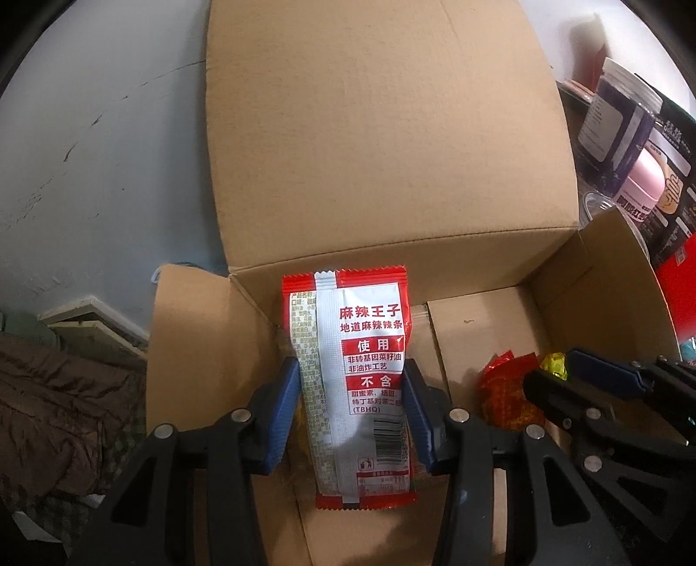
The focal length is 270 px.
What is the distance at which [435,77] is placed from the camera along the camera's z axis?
99mm

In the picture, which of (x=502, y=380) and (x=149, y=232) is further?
(x=149, y=232)

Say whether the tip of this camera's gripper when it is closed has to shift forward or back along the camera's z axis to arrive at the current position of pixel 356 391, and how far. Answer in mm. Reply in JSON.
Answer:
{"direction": "back", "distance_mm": 22}

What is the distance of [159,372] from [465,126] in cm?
17.7

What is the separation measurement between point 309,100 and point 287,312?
101 millimetres

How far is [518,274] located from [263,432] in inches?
8.04

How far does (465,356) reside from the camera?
18.2cm

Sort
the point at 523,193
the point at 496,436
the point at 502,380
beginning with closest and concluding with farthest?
the point at 496,436 → the point at 523,193 → the point at 502,380

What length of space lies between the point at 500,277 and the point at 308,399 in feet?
0.539

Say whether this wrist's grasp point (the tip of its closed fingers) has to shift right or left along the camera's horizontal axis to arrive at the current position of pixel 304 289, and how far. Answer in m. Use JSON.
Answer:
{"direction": "left", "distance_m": 0.019}

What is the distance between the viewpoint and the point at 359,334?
112mm

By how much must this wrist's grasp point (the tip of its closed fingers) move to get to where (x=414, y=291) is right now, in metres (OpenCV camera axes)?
(0.046, -0.036, 0.047)

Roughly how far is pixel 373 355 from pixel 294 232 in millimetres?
67

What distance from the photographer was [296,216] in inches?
4.70

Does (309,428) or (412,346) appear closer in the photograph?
(309,428)

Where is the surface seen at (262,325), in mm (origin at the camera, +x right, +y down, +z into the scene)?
(-55, 20, 167)

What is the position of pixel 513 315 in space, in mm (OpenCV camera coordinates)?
(141, 18, 194)

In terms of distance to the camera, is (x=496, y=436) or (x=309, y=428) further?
(x=309, y=428)

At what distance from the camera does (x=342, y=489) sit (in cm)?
9.5

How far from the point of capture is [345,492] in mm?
95

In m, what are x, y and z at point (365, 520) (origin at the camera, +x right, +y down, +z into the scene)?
(0.013, 0.156, 0.135)

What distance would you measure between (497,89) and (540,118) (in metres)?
0.036

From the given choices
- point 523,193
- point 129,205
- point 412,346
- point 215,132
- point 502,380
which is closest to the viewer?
point 215,132

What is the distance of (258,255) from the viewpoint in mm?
124

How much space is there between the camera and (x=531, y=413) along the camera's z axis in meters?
0.129

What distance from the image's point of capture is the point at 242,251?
0.123m

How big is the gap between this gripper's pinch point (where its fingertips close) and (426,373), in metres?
0.078
